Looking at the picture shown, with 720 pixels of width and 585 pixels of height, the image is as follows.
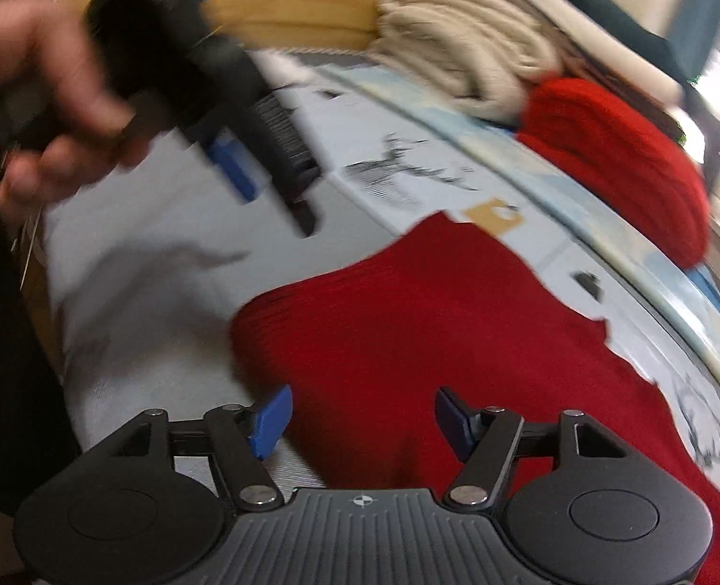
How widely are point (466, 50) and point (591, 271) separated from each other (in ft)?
2.24

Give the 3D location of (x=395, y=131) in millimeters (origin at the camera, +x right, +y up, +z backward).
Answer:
(57, 269, -550)

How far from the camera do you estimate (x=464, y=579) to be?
3.6 cm

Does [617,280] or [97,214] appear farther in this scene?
[617,280]

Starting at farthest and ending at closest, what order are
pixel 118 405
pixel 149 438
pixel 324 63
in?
pixel 324 63
pixel 118 405
pixel 149 438

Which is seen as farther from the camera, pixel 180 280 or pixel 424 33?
pixel 424 33

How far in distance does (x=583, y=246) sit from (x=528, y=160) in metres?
0.27

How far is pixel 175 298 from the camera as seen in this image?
0.689ft

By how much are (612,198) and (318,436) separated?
84.1cm

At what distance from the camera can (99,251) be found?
0.705ft

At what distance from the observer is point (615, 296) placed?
0.41 meters

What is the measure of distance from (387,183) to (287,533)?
416mm

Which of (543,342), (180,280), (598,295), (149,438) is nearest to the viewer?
(149,438)

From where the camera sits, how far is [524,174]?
0.58m

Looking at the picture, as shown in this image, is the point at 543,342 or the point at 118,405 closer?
the point at 118,405

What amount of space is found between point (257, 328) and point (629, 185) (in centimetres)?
83.6

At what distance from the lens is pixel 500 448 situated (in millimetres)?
71

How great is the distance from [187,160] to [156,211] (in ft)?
0.27

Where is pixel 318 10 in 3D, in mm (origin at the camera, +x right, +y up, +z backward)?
(-128, 865, -831)

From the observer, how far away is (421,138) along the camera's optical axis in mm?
561

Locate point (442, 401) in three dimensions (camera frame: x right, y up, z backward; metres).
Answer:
(0.027, -0.036, -0.112)

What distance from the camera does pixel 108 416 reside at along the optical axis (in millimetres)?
153

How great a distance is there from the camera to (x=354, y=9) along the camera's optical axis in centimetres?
87.8
